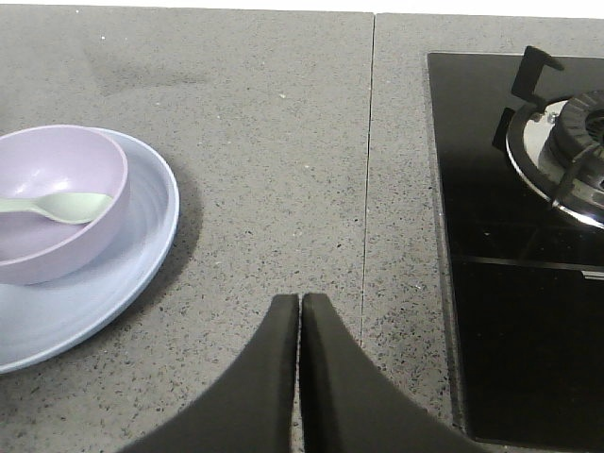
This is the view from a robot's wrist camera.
depth to the spot at pixel (388, 286) (centimeters)	32.8
the spot at pixel (575, 150) depth (from camera) (centimeters)	37.0
more distant of the spot at pixel (444, 142) / the spot at pixel (446, 303)	spot at pixel (444, 142)
deeper object, the spot at pixel (430, 375) vs the spot at pixel (366, 79)	spot at pixel (366, 79)
Euclidean distance the spot at pixel (575, 150) to the spot at pixel (195, 63) (centimeters)	39.7
